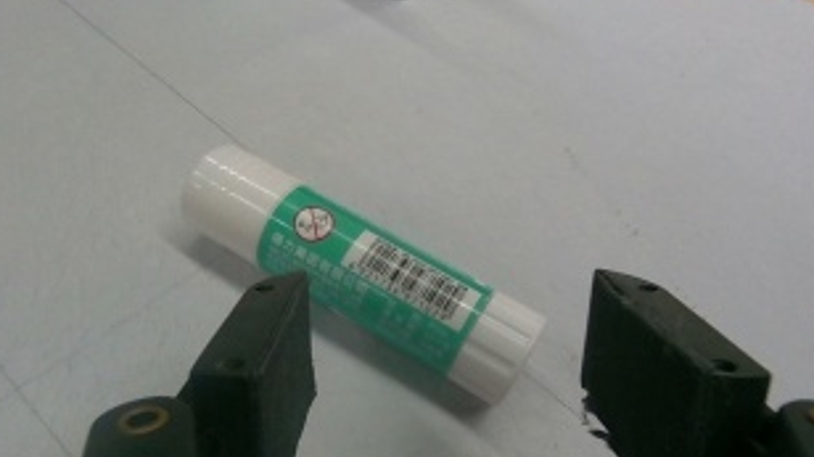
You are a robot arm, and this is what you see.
length the single white-and-green cylindrical glue stick please
In centimeters, please.
Roughly 9.7 centimetres.

Looking at the picture, what's the actual width of the single white-and-green cylindrical glue stick? In centimeters, please.
Roughly 2.3 centimetres.

